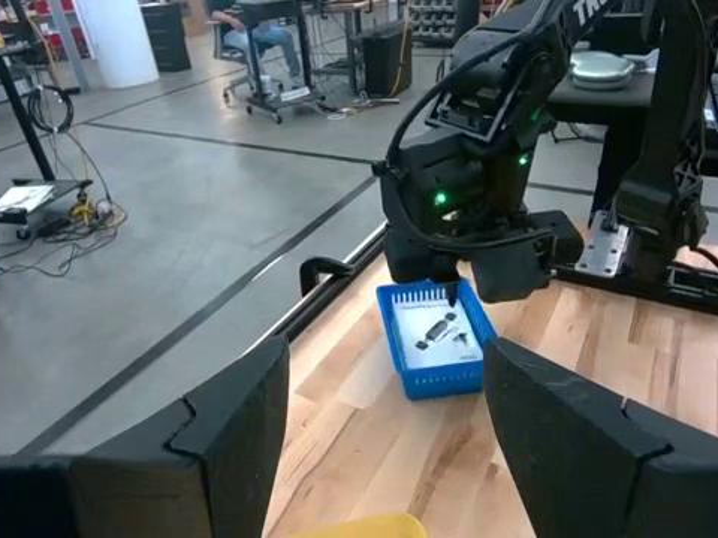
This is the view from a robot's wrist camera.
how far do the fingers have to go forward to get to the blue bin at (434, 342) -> approximately 385 millimetres
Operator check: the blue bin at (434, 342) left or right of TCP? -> right
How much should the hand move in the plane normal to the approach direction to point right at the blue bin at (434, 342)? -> right by 89 millimetres / down by 202 millimetres
